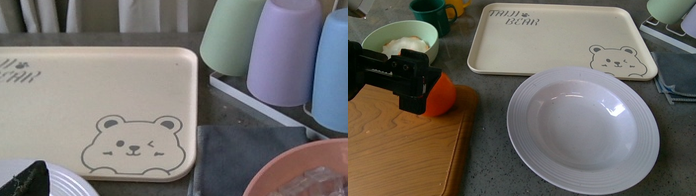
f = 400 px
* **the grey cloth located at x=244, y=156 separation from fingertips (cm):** 32.6
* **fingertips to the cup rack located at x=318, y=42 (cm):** 32.1
